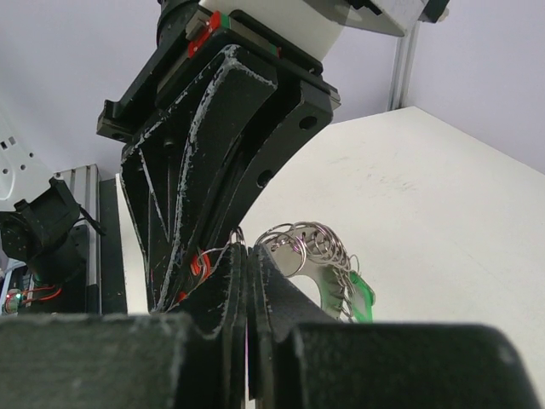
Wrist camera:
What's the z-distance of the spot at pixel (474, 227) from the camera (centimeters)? It's roughly 55.0 centimeters from the lens.
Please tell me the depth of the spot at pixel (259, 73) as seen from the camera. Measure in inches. 5.1 inches from the camera.
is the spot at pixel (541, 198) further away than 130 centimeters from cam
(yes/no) No.
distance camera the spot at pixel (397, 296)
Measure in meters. Roughly 0.455 meters.
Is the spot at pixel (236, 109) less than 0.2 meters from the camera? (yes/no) Yes.
